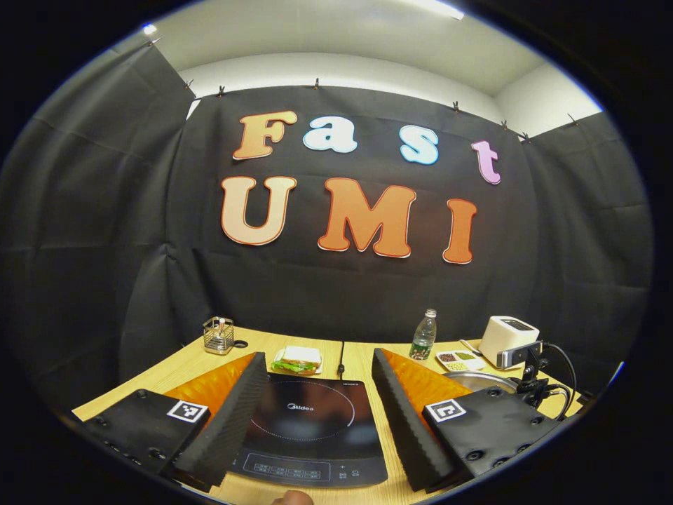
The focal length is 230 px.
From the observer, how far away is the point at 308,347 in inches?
29.01

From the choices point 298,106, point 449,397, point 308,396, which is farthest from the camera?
point 298,106

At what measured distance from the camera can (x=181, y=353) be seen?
48.2 cm

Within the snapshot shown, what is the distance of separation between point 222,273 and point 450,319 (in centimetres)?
103.7

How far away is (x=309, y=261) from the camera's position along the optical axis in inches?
34.70

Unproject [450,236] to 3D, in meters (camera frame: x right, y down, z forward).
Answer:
(0.491, -0.081, 0.875)

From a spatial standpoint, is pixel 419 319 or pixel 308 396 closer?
pixel 308 396

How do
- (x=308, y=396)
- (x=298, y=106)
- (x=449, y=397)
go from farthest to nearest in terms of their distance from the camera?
(x=298, y=106), (x=308, y=396), (x=449, y=397)

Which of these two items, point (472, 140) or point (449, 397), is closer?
point (449, 397)

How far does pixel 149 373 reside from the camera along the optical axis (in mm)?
327

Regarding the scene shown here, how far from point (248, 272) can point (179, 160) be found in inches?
26.99

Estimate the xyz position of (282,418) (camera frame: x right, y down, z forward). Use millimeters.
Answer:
(-89, 342, 292)

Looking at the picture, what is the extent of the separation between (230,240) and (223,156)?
0.451 m

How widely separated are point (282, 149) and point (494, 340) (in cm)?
118.2

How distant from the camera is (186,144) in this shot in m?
0.769

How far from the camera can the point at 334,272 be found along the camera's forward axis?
2.903 feet

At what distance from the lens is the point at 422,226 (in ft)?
2.866

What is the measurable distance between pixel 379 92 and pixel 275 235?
0.968 meters

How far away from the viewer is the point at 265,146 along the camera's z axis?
0.848 meters

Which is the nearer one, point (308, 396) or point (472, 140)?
point (308, 396)

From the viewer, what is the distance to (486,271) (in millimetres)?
870

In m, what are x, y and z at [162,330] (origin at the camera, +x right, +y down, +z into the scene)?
(-0.731, 0.377, 0.686)

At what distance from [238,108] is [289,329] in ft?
4.088
